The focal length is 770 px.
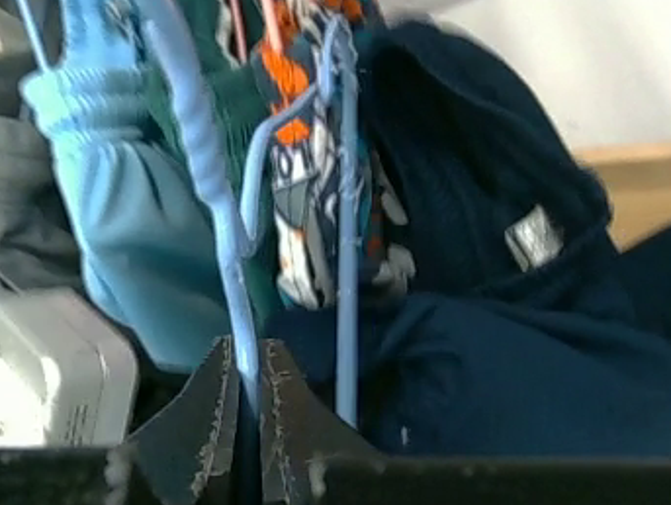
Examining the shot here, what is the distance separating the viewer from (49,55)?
0.478 m

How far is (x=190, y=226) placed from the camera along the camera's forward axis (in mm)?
384

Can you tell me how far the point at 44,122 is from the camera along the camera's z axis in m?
0.353

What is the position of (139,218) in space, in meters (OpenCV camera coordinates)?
(-0.096, -0.016, 0.361)

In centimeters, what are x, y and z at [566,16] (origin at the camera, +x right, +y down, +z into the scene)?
(24.3, -25.0, 82.1)

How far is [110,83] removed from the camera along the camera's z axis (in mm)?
377

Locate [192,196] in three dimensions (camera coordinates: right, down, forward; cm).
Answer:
(-7.6, -2.9, 39.1)

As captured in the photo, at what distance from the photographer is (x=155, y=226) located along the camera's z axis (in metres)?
0.368

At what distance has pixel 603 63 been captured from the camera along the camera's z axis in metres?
0.773

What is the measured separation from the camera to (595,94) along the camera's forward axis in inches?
29.91

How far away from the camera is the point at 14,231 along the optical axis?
1.224ft

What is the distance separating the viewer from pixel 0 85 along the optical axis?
1.454 feet
